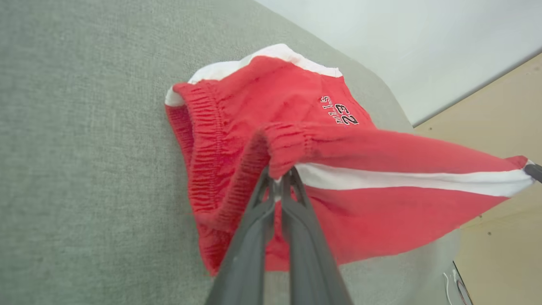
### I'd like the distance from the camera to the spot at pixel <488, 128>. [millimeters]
1197 mm

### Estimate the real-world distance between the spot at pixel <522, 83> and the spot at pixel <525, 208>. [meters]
0.613 m

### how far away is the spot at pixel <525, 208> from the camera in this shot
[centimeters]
102.9 cm

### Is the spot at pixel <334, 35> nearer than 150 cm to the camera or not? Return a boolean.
true

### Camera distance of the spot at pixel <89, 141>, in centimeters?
13.3 cm

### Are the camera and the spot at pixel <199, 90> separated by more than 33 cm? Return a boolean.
false

